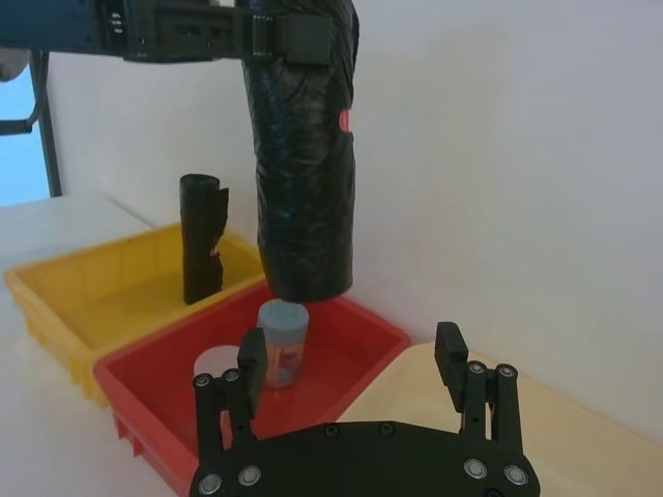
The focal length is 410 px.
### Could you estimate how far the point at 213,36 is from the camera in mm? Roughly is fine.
about 158 millimetres

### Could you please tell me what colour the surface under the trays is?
White or light grey

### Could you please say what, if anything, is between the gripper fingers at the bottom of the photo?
Nothing; they appear open and empty

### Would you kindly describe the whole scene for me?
Yellow, red and cream plastic trays sit in a row beside a plain pale wall. A dark roll-like object stands in the yellow tray, and two containers are in the red one. Another robot arm or gripper reaches in from the upper left with a large black wrapped cylinder, and black gripper fingers are at the bottom.

